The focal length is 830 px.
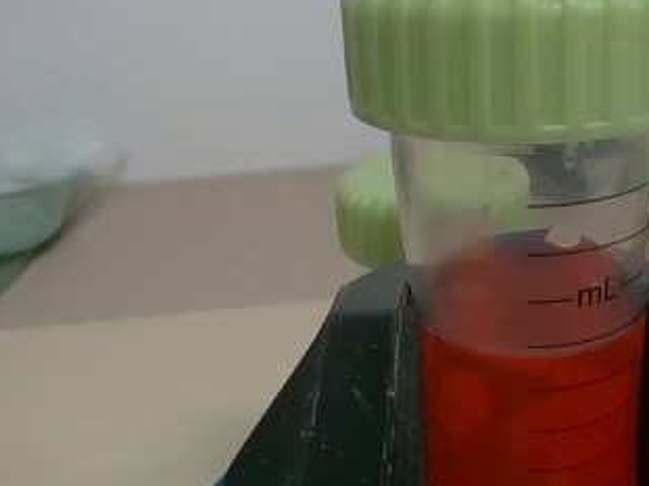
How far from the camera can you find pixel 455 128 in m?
0.066

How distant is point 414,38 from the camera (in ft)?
0.211

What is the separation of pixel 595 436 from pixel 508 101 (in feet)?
0.117

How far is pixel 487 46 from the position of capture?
61 mm

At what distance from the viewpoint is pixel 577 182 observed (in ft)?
0.226

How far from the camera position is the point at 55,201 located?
498 mm

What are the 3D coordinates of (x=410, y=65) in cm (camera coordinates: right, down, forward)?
(0.7, -1.4, 6.6)

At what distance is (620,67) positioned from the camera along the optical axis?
0.062 metres

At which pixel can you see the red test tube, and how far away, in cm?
[529, 482], 8.1 cm

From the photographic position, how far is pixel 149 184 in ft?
1.872

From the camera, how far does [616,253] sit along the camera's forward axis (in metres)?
0.072

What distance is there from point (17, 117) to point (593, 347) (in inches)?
21.05

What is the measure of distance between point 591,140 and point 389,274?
0.102 ft

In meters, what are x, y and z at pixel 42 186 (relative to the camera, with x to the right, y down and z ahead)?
(-0.157, -0.032, 0.493)

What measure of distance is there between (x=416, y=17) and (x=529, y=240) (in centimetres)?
2.2
